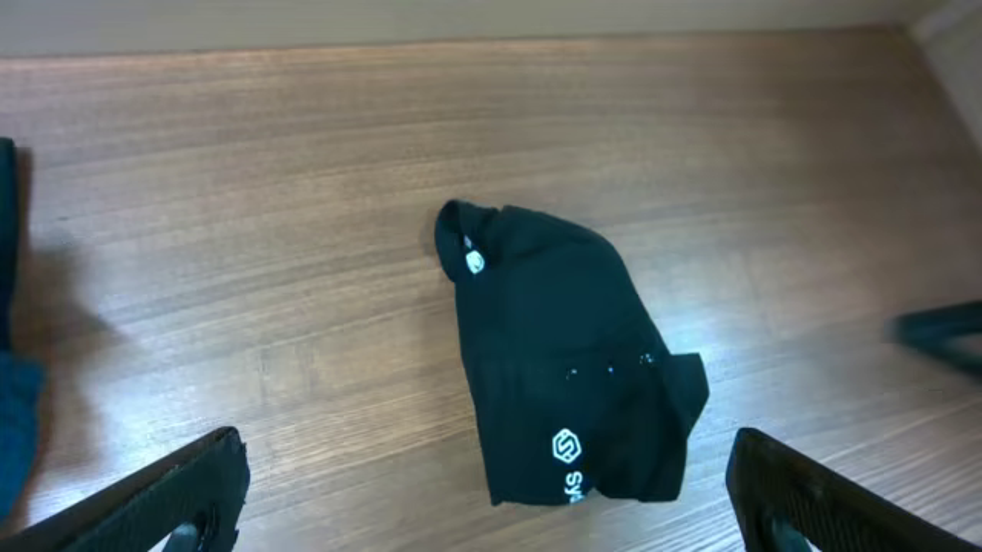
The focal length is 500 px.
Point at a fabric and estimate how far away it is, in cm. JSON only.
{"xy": [588, 397], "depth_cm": 37.6}
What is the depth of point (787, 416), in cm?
48.5
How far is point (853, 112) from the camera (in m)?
0.654
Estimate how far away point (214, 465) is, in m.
0.085
